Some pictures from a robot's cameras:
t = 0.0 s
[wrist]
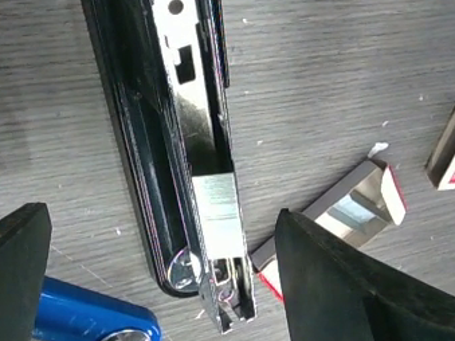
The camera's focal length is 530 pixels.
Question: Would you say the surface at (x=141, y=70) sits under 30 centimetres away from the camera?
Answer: Yes

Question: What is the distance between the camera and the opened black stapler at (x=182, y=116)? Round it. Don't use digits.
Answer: Thirteen centimetres

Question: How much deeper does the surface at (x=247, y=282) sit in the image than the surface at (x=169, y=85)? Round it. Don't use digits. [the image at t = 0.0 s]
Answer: Five centimetres

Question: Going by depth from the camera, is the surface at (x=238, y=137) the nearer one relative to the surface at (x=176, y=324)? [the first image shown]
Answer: Yes

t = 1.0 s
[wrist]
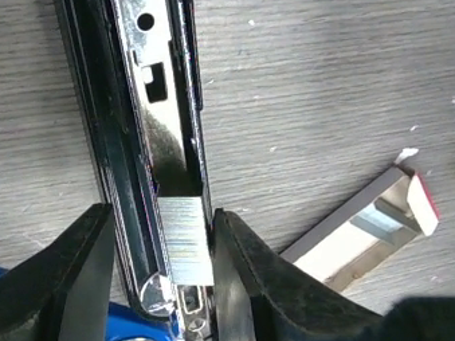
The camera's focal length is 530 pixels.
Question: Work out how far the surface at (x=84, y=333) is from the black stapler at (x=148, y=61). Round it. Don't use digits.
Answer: Six centimetres

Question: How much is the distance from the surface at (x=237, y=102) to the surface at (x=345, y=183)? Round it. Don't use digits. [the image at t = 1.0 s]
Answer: Seven centimetres

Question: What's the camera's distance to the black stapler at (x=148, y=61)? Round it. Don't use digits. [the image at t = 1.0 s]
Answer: Twelve centimetres

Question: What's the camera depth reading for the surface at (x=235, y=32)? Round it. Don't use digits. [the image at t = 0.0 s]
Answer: Seventeen centimetres

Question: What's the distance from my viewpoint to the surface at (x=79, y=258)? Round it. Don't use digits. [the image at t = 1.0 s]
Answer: Ten centimetres

